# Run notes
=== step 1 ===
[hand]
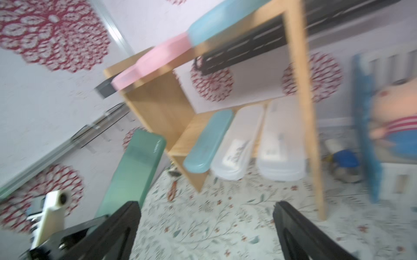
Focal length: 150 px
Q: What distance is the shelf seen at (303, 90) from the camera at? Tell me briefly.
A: The camera is 7.3 inches from the shelf seen at (303, 90).
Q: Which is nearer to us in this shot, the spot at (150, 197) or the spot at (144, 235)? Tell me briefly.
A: The spot at (144, 235) is the nearer one.
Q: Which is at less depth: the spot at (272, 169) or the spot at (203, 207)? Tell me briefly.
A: Looks like the spot at (272, 169).
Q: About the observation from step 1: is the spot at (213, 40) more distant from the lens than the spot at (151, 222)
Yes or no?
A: no
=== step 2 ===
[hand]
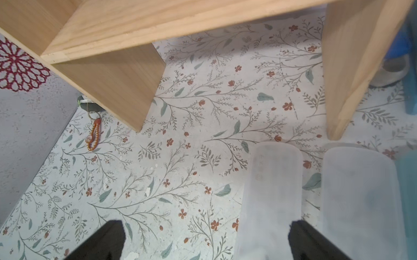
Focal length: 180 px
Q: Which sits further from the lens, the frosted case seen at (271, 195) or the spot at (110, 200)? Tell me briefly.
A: I'd go with the spot at (110, 200).
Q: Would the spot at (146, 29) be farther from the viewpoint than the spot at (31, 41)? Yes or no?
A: no
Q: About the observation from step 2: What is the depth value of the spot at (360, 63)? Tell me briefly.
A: Looks like 6.0 inches.
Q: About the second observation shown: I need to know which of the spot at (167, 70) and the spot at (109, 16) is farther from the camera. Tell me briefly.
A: The spot at (167, 70) sits farther back.
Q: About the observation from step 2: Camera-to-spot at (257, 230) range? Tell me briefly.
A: 9.8 inches or so.
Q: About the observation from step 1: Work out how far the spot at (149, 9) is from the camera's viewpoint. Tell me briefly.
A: Its depth is about 23.4 inches.
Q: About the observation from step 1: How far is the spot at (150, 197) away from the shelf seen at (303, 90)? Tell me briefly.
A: Somewhere around 28.3 inches.
